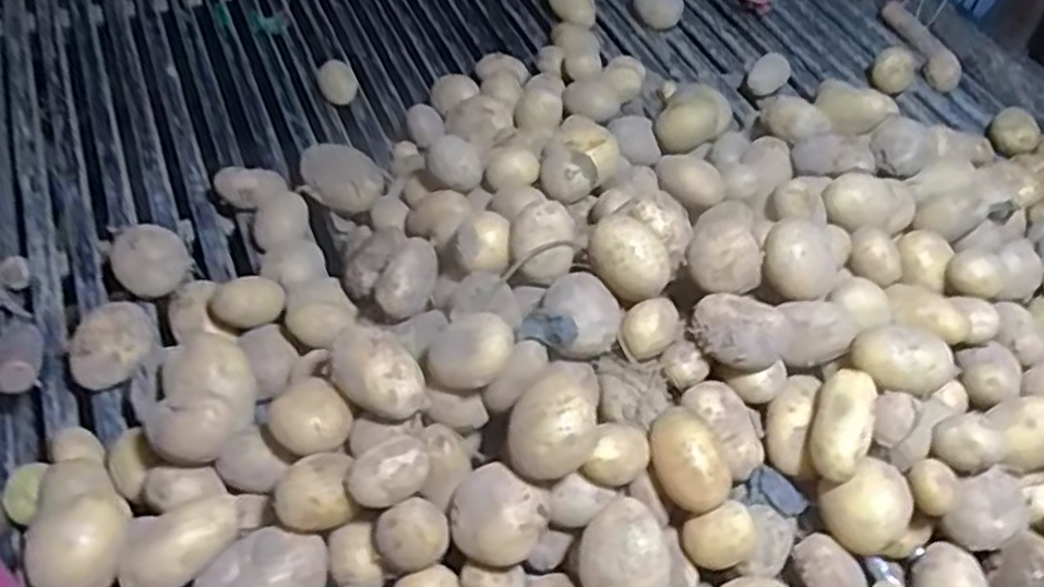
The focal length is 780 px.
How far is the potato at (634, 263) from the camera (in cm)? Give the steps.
Endpoints: (597, 222), (661, 293)
True size ≈ 6.3 cm
Size in pixels = √((661 − 597)² + (293 − 222)²) = 96 px
Depth = focal length × true size ÷ size in pixels = 780 × 6.3 ÷ 96 = 51.2 cm
